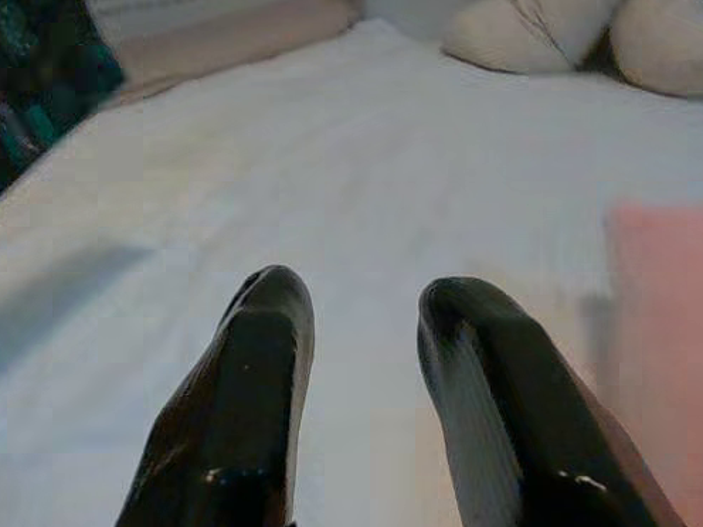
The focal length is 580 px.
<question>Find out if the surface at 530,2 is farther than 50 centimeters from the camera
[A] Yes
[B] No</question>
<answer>A</answer>
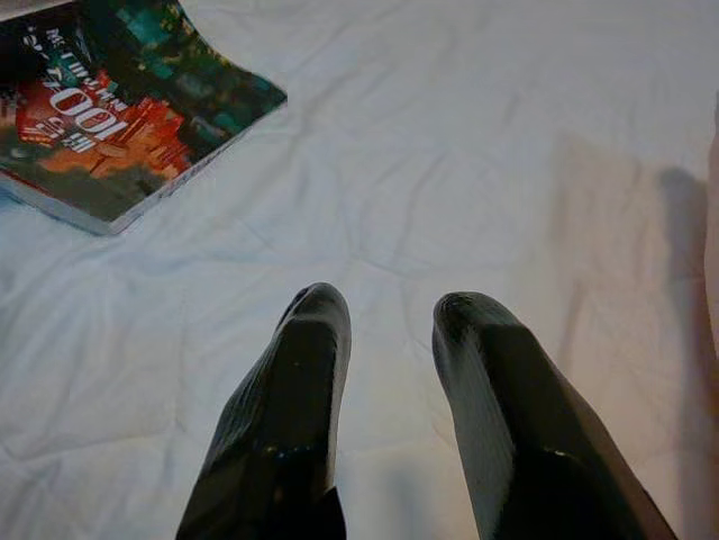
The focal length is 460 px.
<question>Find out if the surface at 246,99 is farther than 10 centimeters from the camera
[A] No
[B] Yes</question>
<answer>B</answer>
